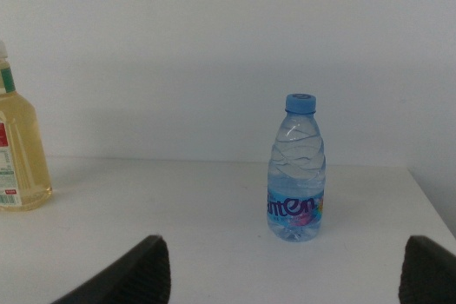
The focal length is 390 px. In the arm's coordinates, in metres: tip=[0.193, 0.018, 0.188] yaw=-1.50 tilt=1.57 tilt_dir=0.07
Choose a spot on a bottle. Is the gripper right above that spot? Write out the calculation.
Bottle: pixel (297, 161)
Going straight down, the gripper lands: below the picture
Gap right in the picture: about 0.026 m
Gap up in the picture: about 0.299 m
Picture right, in the arm's axes = (cos(yaw), sin(yaw)) = (cos(-1.50), sin(-1.50)) = (0.071, -0.997)
Picture up, in the arm's axes = (-sin(yaw), cos(yaw)) = (0.997, 0.071)
Move = gap right * picture right + gap up * picture up = 0.026 * (0.071, -0.997) + 0.299 * (0.997, 0.071) = (0.300, -0.005) m
Goal = tip + move = (0.193, 0.018) + (0.300, -0.005) = (0.493, 0.013) m
Distance to move = sqrt(0.300^2 + (-0.005)^2) = 0.300 m
Lined up (within 0.02 m)? 0.300 >= 0.02, so no
